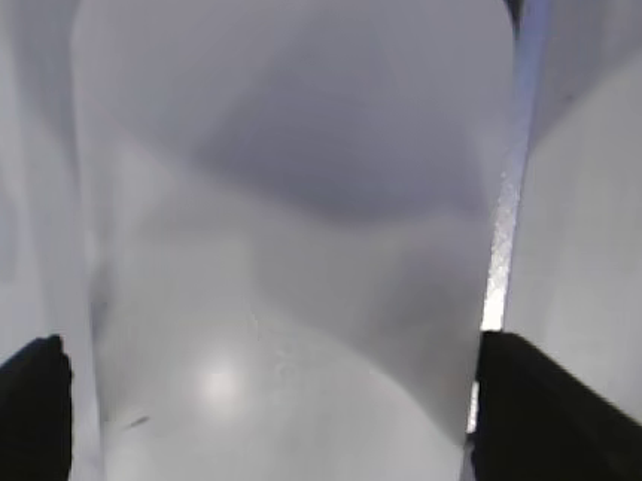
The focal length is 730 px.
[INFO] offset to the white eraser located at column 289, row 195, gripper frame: Right: 0 centimetres, up: 3 centimetres, back: 0 centimetres
